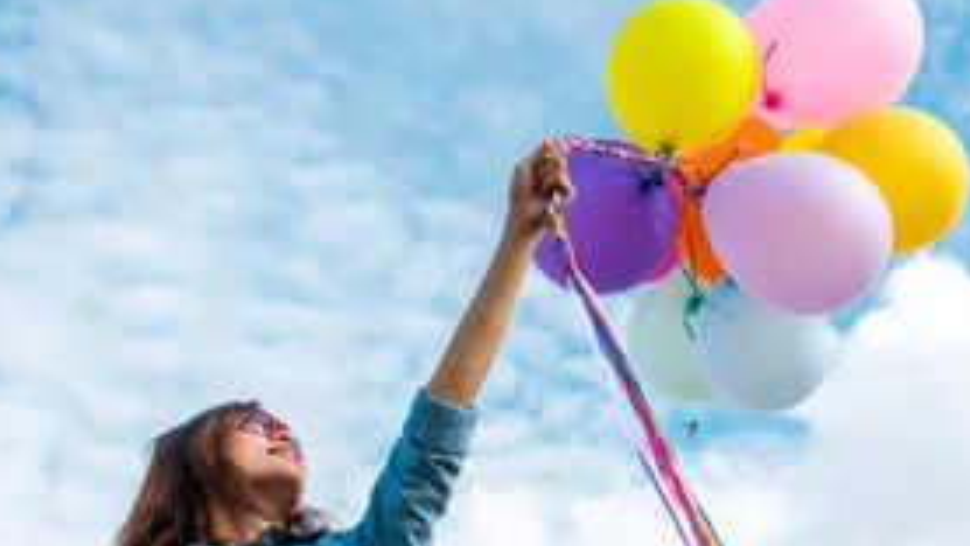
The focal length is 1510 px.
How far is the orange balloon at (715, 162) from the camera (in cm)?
308.6
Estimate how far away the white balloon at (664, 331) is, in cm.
320.1
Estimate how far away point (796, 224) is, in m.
2.709
